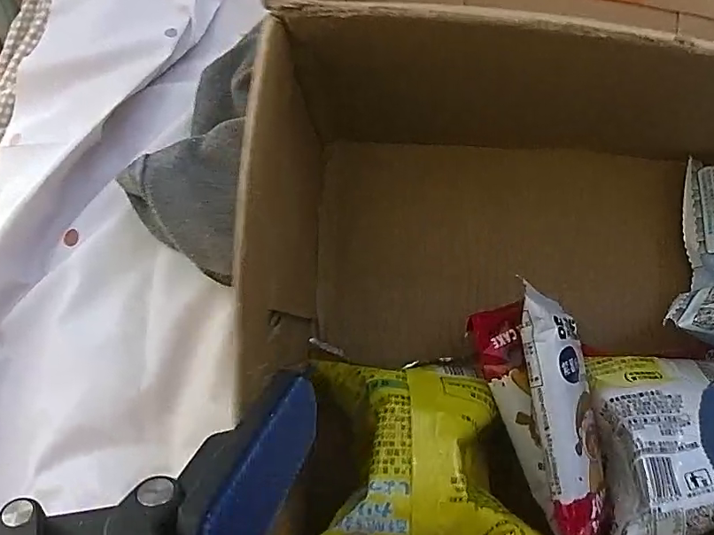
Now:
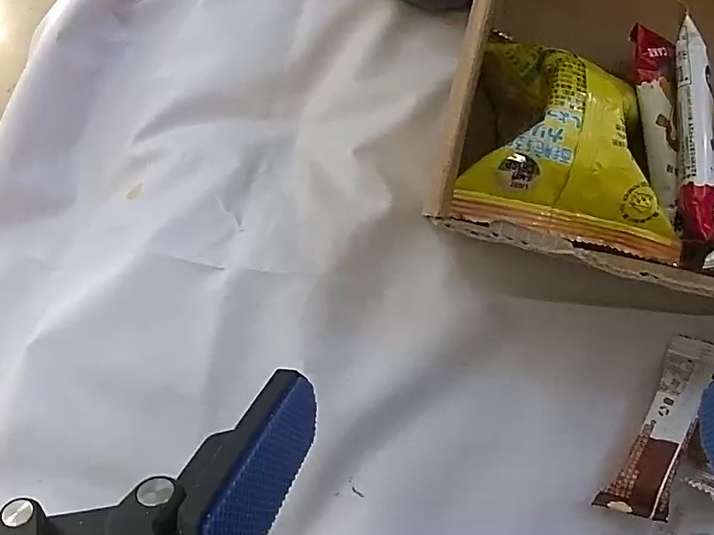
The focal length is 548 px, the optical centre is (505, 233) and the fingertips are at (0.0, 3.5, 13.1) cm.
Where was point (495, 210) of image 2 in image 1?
out of view
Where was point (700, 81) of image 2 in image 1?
[554, 377]
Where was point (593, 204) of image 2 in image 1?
out of view
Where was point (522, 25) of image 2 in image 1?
[352, 328]
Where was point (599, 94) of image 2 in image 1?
[442, 413]
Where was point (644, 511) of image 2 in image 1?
out of view
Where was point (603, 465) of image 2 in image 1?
out of view
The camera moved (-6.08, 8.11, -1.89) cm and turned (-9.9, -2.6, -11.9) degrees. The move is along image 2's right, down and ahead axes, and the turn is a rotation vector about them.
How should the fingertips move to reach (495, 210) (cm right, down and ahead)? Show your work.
In image 1: out of view, so can't triangulate
Depth ≈ 18.5 cm
Right of the camera = (x - centre x) × depth / focal length = (495 - 505) × 18.5 / 548 = -0.3 cm
Down from the camera = (y - centre y) × depth / focal length = (210 - 233) × 18.5 / 548 = -0.8 cm
From the fingertips = (right, down, depth) - fingertips = (-0.3, -0.8, 18.5) - (0.0, 3.5, 13.1) = (-0.3, -4.3, 5.4) cm
Between the fingers? no
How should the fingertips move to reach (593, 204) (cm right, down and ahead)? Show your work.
In image 1: out of view, so can't triangulate
Depth ≈ 19.2 cm
Right of the camera = (x - centre x) × depth / focal length = (593 - 505) × 19.2 / 548 = 3.1 cm
Down from the camera = (y - centre y) × depth / focal length = (204 - 233) × 19.2 / 548 = -1.0 cm
From the fingertips = (right, down, depth) - fingertips = (3.1, -1.0, 19.2) - (0.0, 3.5, 13.1) = (3.1, -4.5, 6.1) cm
Between the fingers? no
